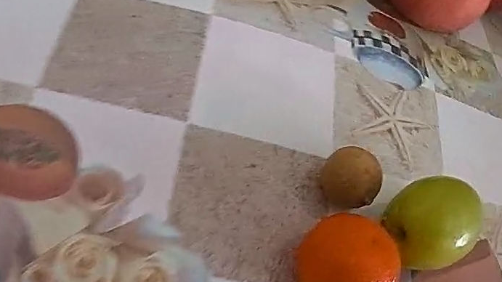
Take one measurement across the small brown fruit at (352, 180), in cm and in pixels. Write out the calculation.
Real span ~ 2.5 cm
Edge pixels: (322, 165), (378, 193)
Span in the image = sqrt((378 - 322)**2 + (193 - 165)**2) = 63 px
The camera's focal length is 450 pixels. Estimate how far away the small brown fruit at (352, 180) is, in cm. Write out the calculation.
Distance = focal length * real span / span in the image = 450 * 2.5 / 63 = 17.9 cm
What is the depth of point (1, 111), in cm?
16.7
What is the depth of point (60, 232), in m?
0.154
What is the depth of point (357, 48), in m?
0.229
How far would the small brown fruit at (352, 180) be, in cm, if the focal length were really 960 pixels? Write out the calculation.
Distance = focal length * real span / span in the image = 960 * 2.5 / 63 = 38.1 cm
